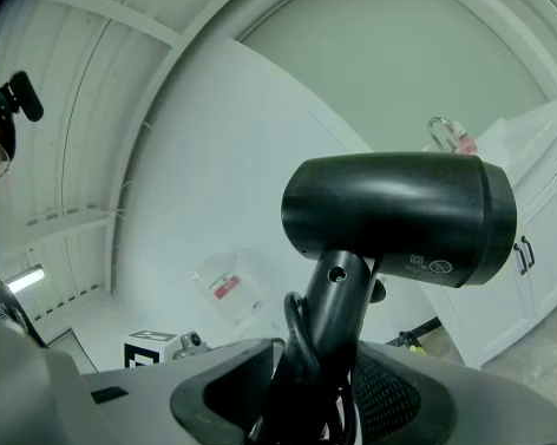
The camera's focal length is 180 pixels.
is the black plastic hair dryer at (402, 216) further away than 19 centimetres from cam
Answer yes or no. No.
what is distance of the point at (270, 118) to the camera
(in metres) Looks like 0.985 metres.
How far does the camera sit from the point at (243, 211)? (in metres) About 1.151 metres from the camera.
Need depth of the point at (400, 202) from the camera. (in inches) Its depth is about 3.0 inches.
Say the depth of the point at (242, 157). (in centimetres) I'd estimate 109.6 centimetres.
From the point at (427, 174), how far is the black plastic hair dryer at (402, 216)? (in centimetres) roughly 2.6 centimetres
